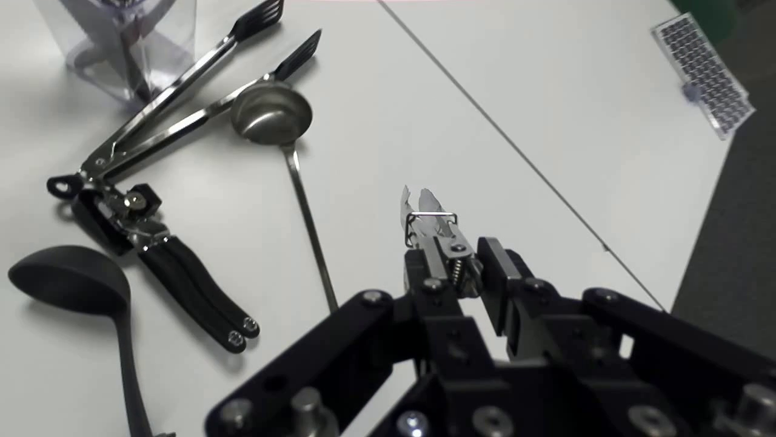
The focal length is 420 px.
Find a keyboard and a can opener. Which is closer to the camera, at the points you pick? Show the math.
Keyboard: pixel (703, 73), depth ≈ 96.0 cm
Can opener: pixel (188, 285), depth ≈ 38.6 cm
Compare the depths: 38.6 < 96.0
Answer: can opener
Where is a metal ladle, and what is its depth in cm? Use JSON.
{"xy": [273, 115], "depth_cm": 46.9}
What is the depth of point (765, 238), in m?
2.54
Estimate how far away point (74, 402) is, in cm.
35.7
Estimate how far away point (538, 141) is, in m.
0.68
